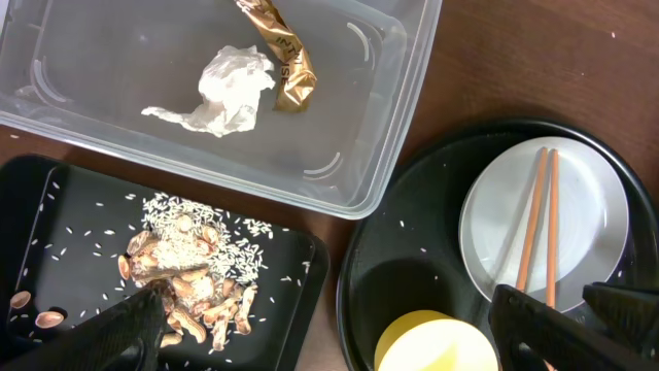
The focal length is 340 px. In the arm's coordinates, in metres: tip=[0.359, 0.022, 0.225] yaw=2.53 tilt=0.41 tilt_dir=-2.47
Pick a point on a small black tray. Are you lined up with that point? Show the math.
Small black tray: pixel (67, 282)
Spot straight below the gripper: (299, 205)
Error right in the image ≈ -0.215 m
Error up in the image ≈ -0.070 m
Image right, in the arm's axes = (cos(yaw), sin(yaw)) = (cos(2.53), sin(2.53)) = (-0.819, 0.574)
Image up, in the arm's axes = (-sin(yaw), cos(yaw)) = (-0.574, -0.819)
Move = error right × image right + error up × image up = -0.215 × (-0.819, 0.574) + (-0.070) × (-0.574, -0.819) = (0.216, -0.066) m
Goal = tip + move = (0.359, 0.022) + (0.216, -0.066) = (0.575, -0.044) m
Length of the move = √(0.216² + (-0.066)²) = 0.226 m
Lined up (within 0.02 m)? 0.226 ≥ 0.02, so no
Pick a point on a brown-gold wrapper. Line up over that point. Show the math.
Brown-gold wrapper: pixel (296, 83)
Spot straight below the gripper: (299, 205)
Error right in the image ≈ -0.005 m
Error up in the image ≈ 0.109 m
Image right, in the arm's axes = (cos(yaw), sin(yaw)) = (cos(2.53), sin(2.53)) = (-0.819, 0.574)
Image up, in the arm's axes = (-sin(yaw), cos(yaw)) = (-0.574, -0.819)
Move = error right × image right + error up × image up = -0.005 × (-0.819, 0.574) + 0.109 × (-0.574, -0.819) = (-0.058, -0.092) m
Goal = tip + move = (0.359, 0.022) + (-0.058, -0.092) = (0.301, -0.070) m
Length of the move = √((-0.058)² + (-0.092)²) = 0.109 m
Lined up to begin with (within 0.02 m)? 0.109 ≥ 0.02, so no
